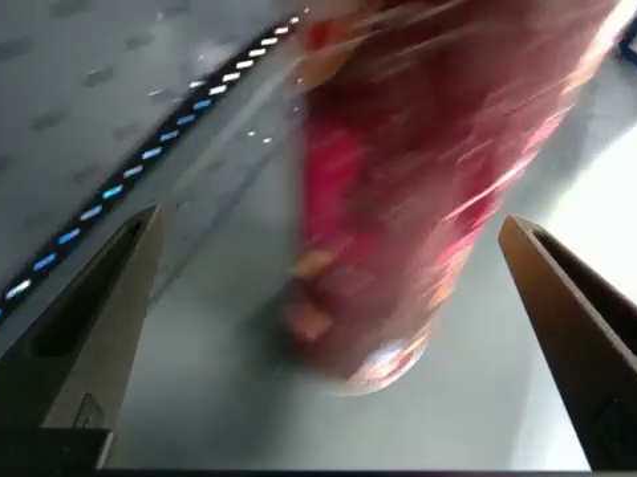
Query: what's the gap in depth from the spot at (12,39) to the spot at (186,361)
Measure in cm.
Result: 7.1 centimetres.
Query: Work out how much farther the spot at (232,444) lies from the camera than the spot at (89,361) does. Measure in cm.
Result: 9.7 centimetres.
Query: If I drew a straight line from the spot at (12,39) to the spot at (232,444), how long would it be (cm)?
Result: 16.1 centimetres.
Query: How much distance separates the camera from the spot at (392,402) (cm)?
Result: 19.1 centimetres.
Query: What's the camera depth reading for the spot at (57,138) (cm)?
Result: 14.7 centimetres.
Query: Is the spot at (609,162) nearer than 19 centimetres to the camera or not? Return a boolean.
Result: False
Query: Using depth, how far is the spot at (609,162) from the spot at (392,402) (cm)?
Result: 22.3 centimetres.
